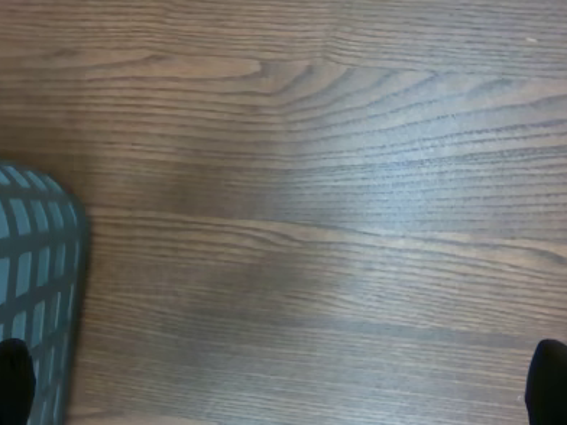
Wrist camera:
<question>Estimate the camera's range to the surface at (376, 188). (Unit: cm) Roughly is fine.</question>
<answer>Roughly 36 cm</answer>
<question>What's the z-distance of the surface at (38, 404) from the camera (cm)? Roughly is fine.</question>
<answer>Roughly 31 cm</answer>
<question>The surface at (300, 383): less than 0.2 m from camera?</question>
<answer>No</answer>
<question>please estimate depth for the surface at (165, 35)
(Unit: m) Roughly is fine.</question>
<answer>Roughly 0.36 m</answer>
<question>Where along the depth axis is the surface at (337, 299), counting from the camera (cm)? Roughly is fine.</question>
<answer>Roughly 36 cm</answer>
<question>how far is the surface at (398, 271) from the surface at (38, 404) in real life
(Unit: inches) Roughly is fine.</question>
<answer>Roughly 11 in</answer>
